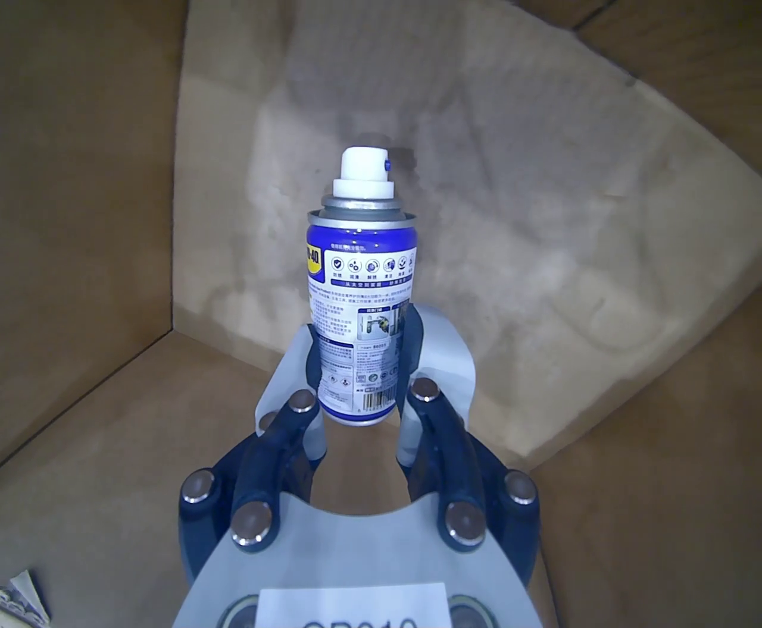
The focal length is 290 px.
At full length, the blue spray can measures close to 4.1 inches.
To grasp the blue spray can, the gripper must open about 1.5 inches.
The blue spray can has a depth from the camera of 3.8 inches.
